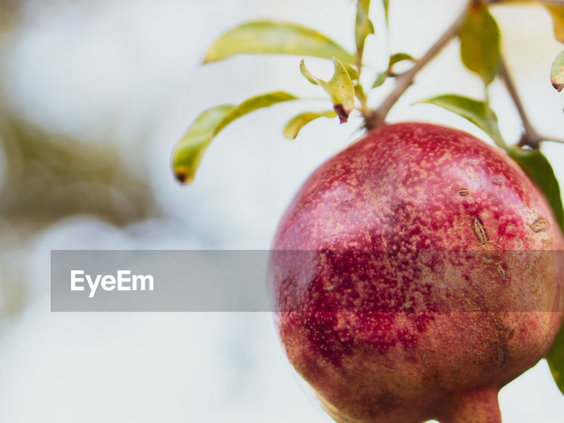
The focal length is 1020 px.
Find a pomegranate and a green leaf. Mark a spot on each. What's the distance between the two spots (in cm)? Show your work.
Pomegranate: pixel (418, 282), depth ≈ 26.8 cm
Green leaf: pixel (276, 41), depth ≈ 33.8 cm
Offset across the image ≈ 8.6 cm
Depth offset = 33.8 − 26.8 = 7.0 cm
Straight-line distance = √(offset across the image² + depth offset²) = √(8.6² + 7.0²) = 11.1 cm
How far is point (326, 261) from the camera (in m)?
0.277
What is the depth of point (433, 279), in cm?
26.8
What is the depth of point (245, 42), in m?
0.334
